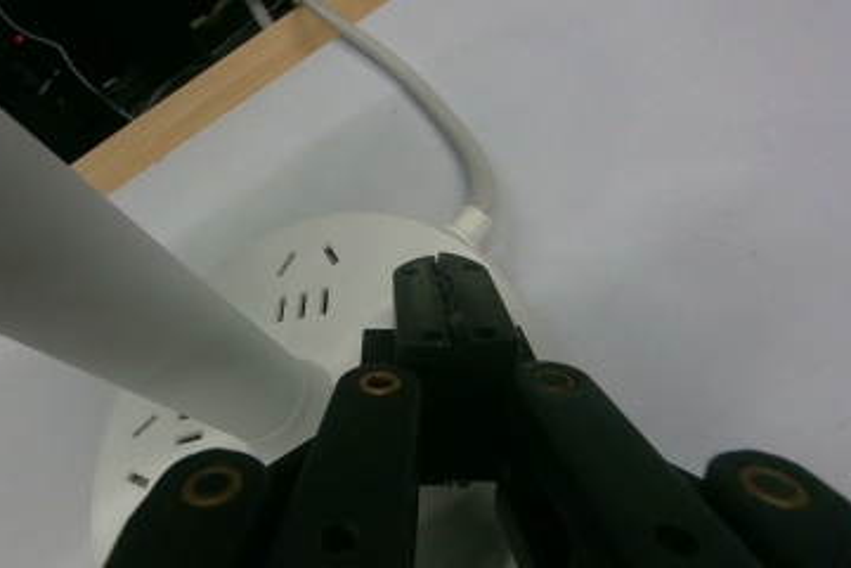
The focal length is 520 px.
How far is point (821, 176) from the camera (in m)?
0.132
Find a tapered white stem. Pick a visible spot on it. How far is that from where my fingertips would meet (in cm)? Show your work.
Where the fingertips would meet: at (431, 318), depth ≈ 11.4 cm
Tapered white stem: at (65, 285), depth ≈ 6.5 cm
Forward = object depth − fingertip depth = 6.5 − 11.4 = -4.9 cm
Right of the fingertips ≈ -5.0 cm
Down from the fingertips ≈ -0.7 cm
Straight-line distance = √(forward² + right² + down²) = √((-4.9)² + (-5.0)² + (-0.7)²) = 7.0 cm
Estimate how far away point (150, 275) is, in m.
0.074
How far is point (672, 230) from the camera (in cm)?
14.0
